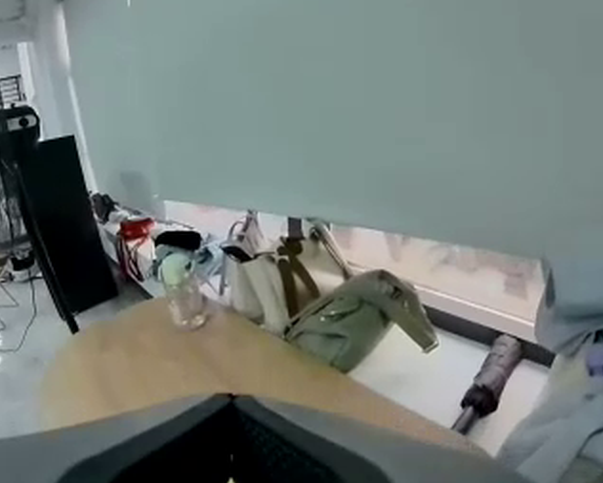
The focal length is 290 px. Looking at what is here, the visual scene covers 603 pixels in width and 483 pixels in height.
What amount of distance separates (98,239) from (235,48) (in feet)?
4.513

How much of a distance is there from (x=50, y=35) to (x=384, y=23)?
3.352 metres

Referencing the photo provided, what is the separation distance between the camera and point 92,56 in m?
1.497

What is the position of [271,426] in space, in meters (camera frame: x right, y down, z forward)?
(-0.007, 0.056, 0.079)

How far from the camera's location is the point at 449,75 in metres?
0.501

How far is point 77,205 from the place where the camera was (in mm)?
1304

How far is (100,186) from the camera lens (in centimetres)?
218.0

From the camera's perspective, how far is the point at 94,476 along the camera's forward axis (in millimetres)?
42

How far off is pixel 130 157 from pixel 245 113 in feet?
3.586

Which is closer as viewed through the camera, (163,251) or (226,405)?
(226,405)

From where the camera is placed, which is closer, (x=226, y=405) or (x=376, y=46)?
(x=226, y=405)

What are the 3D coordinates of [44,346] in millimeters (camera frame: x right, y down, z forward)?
(-1355, 577, 1107)

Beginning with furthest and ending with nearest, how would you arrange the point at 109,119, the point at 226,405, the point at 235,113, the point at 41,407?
the point at 109,119 → the point at 235,113 → the point at 41,407 → the point at 226,405

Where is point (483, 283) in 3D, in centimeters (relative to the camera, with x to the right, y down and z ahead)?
(54.7, 11.9, 82.3)

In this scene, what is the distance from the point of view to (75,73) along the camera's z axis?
1849 mm

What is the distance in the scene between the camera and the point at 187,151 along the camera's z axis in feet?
3.467

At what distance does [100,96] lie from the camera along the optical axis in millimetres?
1588

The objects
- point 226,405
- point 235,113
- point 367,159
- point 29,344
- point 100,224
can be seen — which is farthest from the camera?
point 100,224

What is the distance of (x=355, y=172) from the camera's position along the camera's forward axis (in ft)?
2.282

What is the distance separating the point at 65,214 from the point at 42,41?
2.457 m

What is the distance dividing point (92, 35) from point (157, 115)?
3.984 ft

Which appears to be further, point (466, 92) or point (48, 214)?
point (48, 214)

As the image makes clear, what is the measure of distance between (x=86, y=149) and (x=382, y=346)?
113.99 inches
